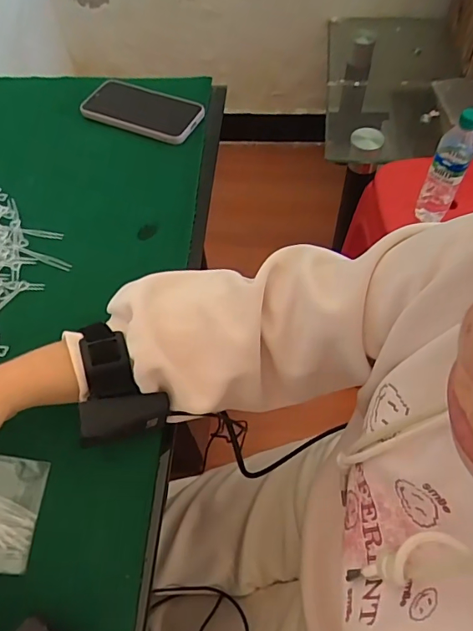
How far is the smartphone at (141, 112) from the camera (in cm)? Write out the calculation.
Edge pixels: (88, 96), (197, 127)
Real size parallel to the image plane ≈ 15.3 cm
Size in the image = √((197 − 88)² + (127 − 96)²) = 113 px
Focal length ≈ 470 px
Distance = focal length × real size / size in the image = 470 × 15.3 / 113 = 63.6 cm
